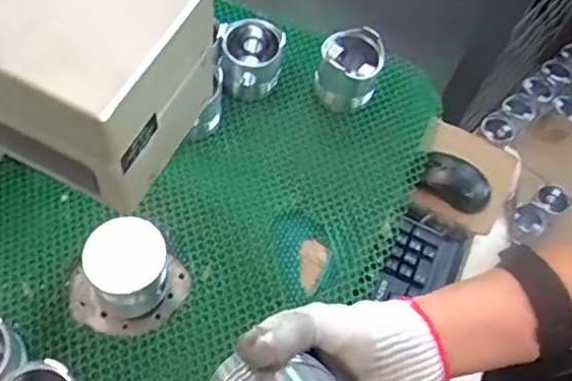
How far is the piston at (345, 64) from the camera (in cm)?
76.4
